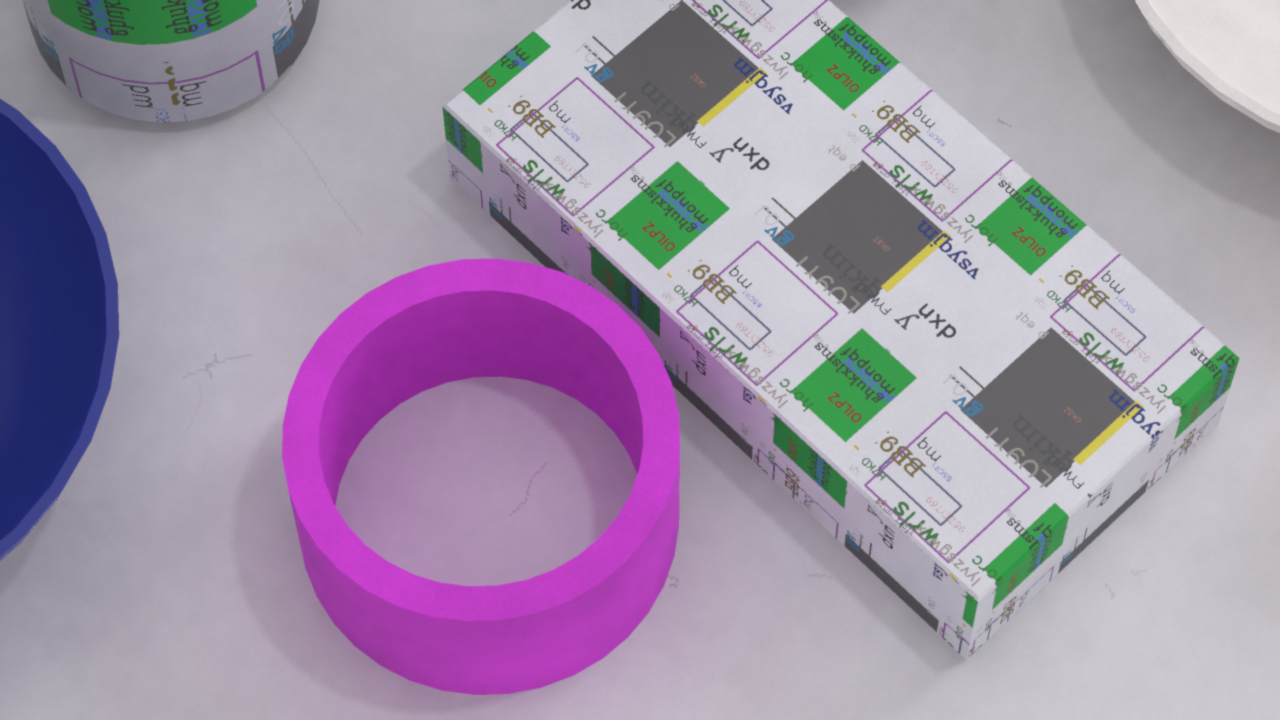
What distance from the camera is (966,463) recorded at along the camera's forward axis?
0.89 meters

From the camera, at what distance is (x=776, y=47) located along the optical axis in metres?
0.94

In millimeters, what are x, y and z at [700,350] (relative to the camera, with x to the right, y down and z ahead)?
(15, -2, 908)

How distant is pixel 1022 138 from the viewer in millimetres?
973

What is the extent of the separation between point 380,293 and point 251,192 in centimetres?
8.1

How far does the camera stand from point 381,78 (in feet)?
3.22

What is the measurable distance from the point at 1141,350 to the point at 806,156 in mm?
95

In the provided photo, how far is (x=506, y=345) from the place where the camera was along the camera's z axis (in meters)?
0.93

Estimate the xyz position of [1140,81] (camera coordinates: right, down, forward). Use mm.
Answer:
(130, -72, 980)

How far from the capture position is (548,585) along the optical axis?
86.8 centimetres

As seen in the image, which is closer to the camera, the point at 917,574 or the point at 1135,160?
the point at 917,574

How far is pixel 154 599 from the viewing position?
0.92 meters

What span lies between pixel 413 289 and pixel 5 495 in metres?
0.11

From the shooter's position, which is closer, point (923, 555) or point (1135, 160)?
point (923, 555)

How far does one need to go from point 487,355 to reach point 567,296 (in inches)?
1.62

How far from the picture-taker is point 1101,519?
91.3 cm
